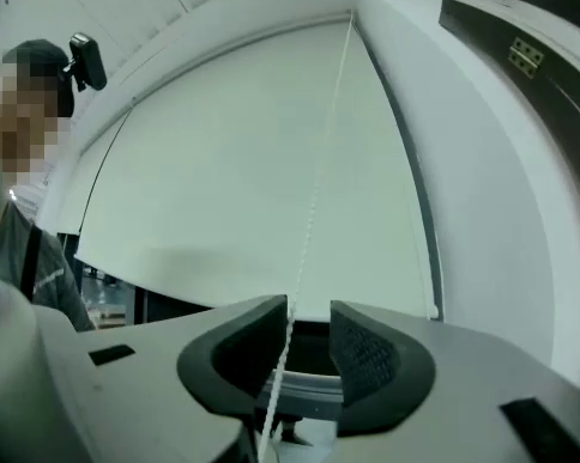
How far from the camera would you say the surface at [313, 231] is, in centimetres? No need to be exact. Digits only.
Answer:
35
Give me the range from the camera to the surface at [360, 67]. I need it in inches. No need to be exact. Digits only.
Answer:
17
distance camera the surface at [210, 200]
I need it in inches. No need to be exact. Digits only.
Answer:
18
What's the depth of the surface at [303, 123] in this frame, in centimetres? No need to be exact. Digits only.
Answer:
43
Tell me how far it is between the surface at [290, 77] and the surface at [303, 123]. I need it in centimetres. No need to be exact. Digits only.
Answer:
26
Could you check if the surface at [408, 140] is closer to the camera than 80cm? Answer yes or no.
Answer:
yes
